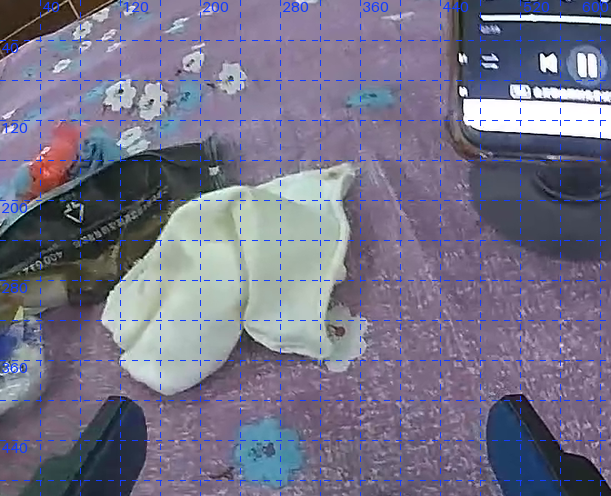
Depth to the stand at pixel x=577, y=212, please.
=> Roughly 6.6in.
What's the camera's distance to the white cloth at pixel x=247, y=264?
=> The depth is 6.2in.
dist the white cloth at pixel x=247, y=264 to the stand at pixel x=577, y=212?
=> 4.4in or so.
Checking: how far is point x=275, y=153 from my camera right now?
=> It's roughly 9.6in from the lens.
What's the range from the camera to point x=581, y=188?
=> Estimated at 6.7in.
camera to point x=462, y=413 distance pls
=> The depth is 5.3in.
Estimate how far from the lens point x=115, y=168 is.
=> It's 8.4in away.
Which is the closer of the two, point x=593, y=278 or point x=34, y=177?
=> The closer one is point x=593, y=278.
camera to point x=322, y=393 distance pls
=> I'd estimate 6.0in.
